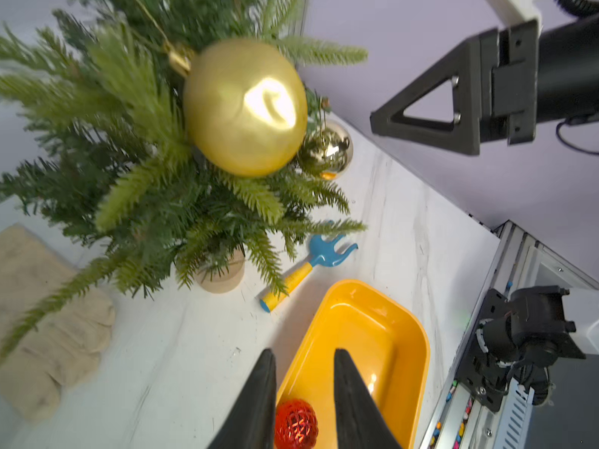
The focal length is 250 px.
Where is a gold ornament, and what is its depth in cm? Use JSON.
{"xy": [245, 99], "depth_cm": 9.9}
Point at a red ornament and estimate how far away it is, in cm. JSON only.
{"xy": [295, 423], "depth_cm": 30.2}
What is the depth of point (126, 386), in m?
0.324
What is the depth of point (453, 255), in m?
0.541
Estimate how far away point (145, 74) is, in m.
0.099
